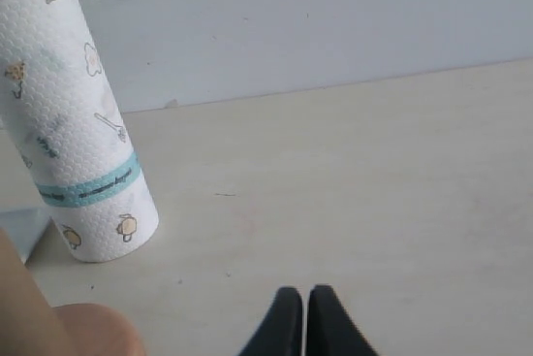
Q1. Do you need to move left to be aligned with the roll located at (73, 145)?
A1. yes

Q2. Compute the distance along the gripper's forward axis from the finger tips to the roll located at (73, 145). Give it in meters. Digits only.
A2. 0.260

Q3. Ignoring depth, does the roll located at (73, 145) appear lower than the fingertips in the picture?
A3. no

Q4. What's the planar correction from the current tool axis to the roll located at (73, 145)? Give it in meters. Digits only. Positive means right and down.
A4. [-0.177, 0.023]

